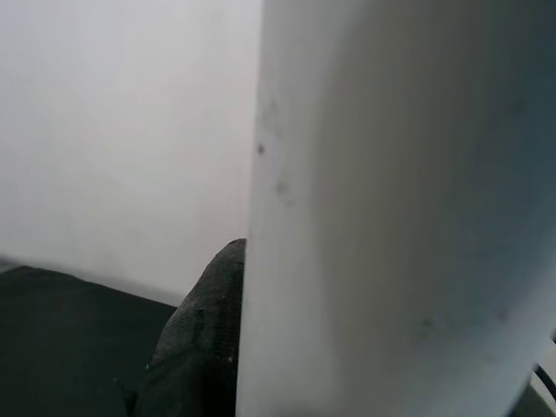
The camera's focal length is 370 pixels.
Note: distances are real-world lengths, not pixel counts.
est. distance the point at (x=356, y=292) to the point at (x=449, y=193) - 2.4 cm
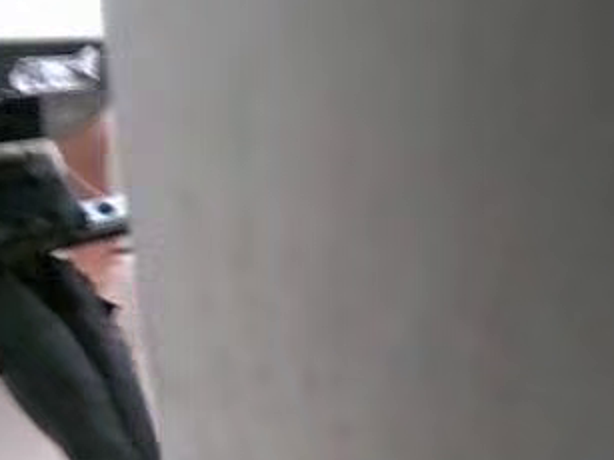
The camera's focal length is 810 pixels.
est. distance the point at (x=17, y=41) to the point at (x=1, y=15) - 0.7 cm
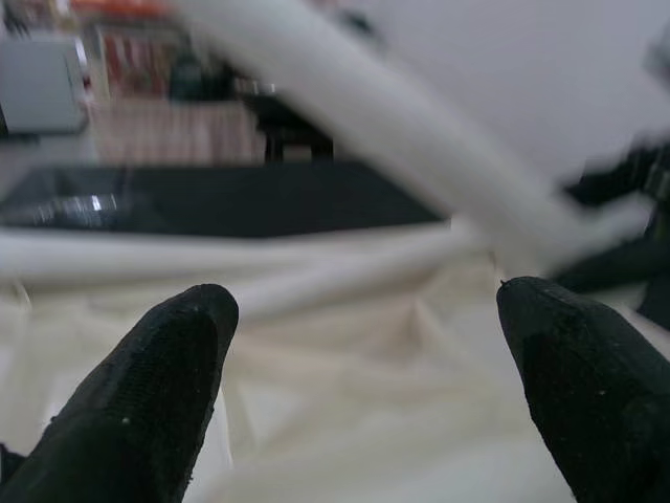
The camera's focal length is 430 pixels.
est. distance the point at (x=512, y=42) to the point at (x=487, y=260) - 59.9 cm
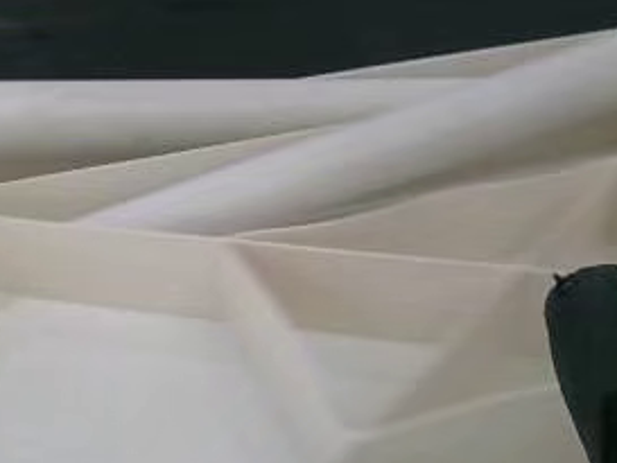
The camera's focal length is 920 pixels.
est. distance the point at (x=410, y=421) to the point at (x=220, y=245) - 10.2 cm
